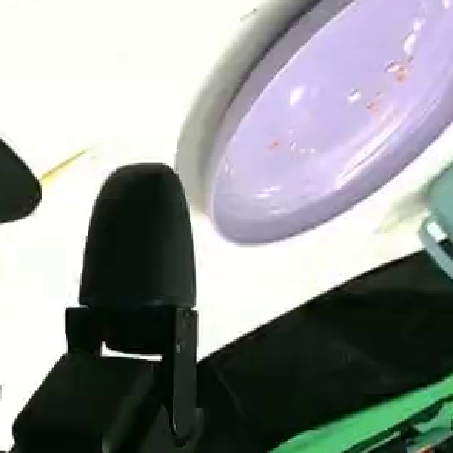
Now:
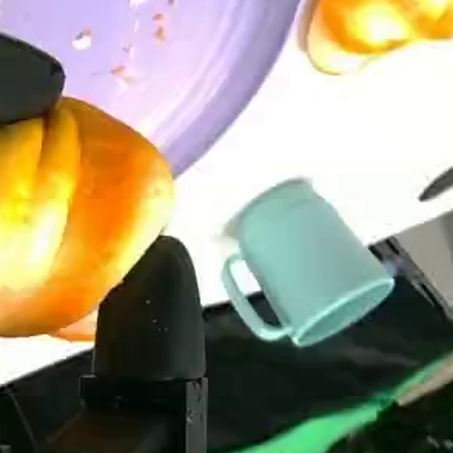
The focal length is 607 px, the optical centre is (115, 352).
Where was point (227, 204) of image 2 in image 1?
[422, 178]
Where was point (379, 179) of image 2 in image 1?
out of view
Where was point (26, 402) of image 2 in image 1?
[223, 360]
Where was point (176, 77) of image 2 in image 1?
[406, 102]
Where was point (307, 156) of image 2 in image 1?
out of view
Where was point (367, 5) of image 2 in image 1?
out of view
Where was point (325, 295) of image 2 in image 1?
out of view
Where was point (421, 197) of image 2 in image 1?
out of view
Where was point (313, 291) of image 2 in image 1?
out of view
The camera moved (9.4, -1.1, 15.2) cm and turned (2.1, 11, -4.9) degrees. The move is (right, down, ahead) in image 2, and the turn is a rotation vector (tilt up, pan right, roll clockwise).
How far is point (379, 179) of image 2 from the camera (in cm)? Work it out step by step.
In image 1: out of view, so can't triangulate
Depth by eye ≈ 47.5 cm
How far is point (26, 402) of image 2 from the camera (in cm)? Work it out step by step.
In image 1: (223, 360)
Lens distortion: small
Corrected for the turn = (223, 360) rotated by (-2.1, -11, 4.9) degrees = (104, 386)
Parallax in x = 104 - 26 = 78 px
Pixels from centre = 104 - 115 = -11 px
Depth = (focal length · move right - pixels from centre · move ahead) / parallax = (607 · 9.4 - (-11) · 15.2) / 78 = (5705.8 - (-167.2)) / 78 = 5873 / 78 = 75.3 cm
